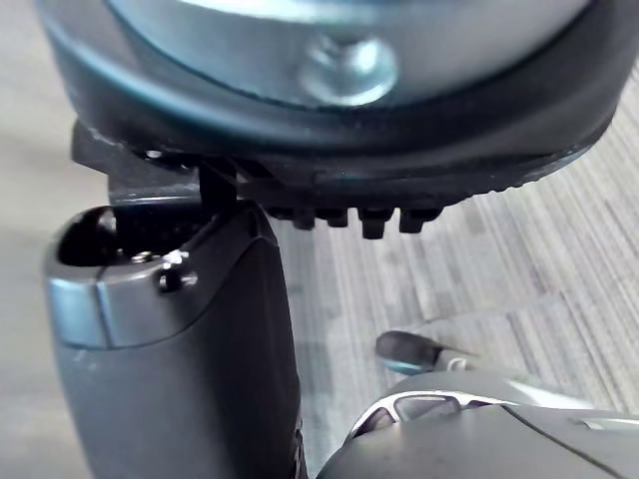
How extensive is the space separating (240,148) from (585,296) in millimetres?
576

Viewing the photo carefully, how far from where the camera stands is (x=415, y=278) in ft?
1.664

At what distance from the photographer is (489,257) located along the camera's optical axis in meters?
0.491

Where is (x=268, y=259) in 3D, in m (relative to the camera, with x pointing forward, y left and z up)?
(0.072, 0.014, -0.004)

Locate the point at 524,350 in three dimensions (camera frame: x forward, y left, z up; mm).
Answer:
(451, -297, -160)

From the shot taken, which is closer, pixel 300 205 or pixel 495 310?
pixel 300 205

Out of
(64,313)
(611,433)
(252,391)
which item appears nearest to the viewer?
(64,313)

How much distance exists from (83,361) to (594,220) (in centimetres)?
63.1

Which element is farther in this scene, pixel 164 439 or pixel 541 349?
pixel 541 349

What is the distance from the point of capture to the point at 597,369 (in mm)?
427

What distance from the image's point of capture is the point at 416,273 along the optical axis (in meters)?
0.509

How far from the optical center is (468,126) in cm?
5.3

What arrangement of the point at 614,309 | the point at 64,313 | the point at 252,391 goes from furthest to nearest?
the point at 614,309 → the point at 252,391 → the point at 64,313

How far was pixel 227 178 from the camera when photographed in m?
0.063

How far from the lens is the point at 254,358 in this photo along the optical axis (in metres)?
0.063

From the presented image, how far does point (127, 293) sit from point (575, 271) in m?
0.587

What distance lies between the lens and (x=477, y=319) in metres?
0.473

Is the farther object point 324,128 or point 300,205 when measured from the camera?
point 300,205

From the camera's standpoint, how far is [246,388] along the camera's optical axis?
6.1 cm

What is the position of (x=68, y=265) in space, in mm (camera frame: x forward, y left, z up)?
(44, 38, -3)

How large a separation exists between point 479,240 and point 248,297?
515mm

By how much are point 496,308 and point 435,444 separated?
0.440m

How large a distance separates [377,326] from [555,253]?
302 mm
